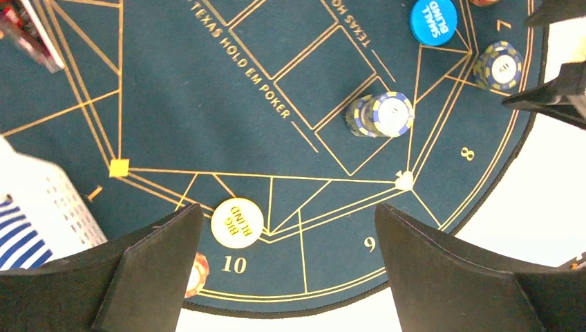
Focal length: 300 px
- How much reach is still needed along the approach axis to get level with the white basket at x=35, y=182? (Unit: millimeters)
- 28 millimeters.
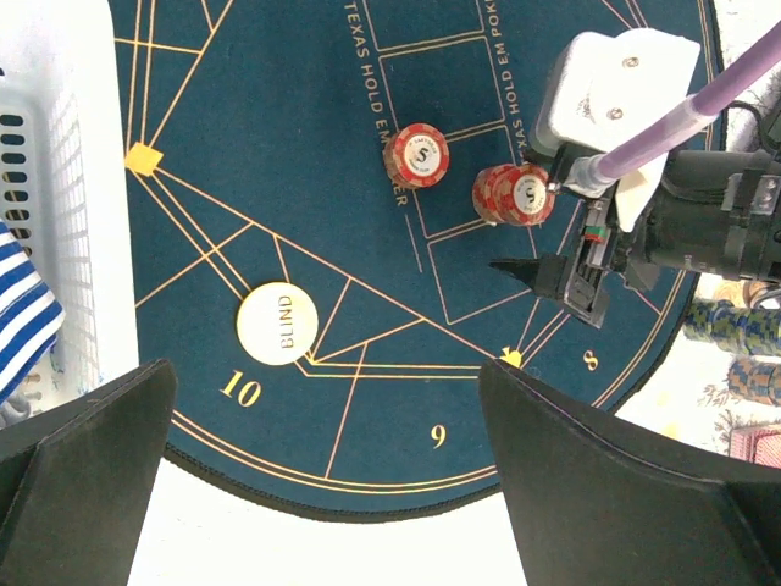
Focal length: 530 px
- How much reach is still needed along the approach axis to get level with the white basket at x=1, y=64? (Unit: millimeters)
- 157 millimeters.
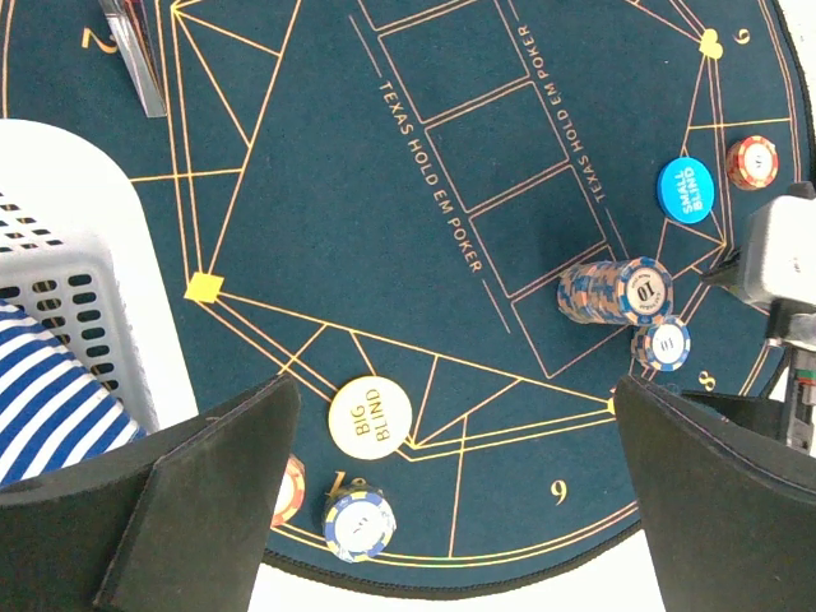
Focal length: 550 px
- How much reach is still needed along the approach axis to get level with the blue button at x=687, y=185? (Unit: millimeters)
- 258 millimeters.
